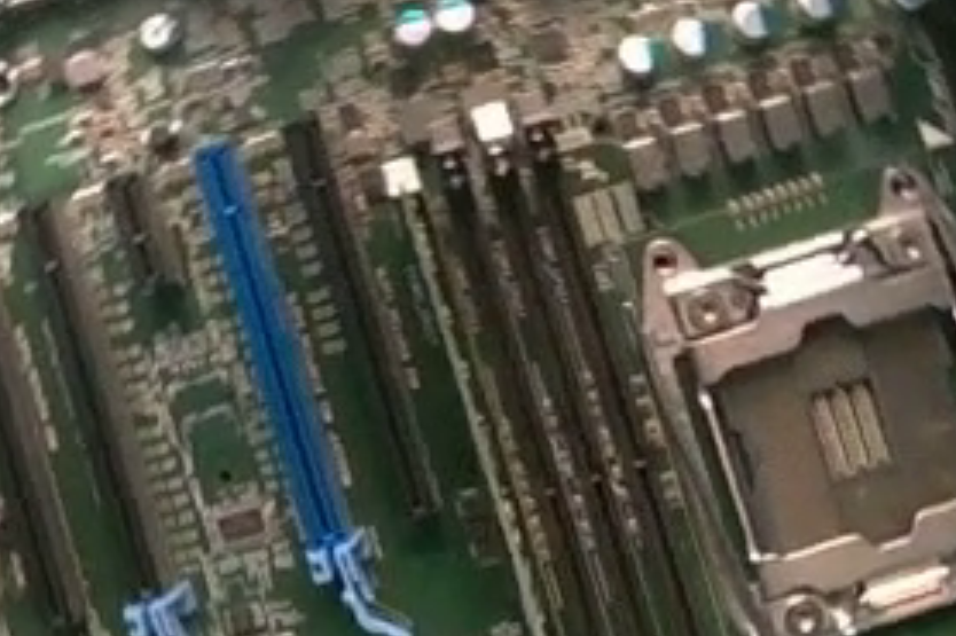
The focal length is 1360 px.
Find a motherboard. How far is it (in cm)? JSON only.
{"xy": [641, 287], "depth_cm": 30.3}
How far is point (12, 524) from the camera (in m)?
0.293
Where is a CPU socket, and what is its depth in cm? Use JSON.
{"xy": [878, 496], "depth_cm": 29.7}
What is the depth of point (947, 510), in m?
0.294
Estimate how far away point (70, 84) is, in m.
0.308
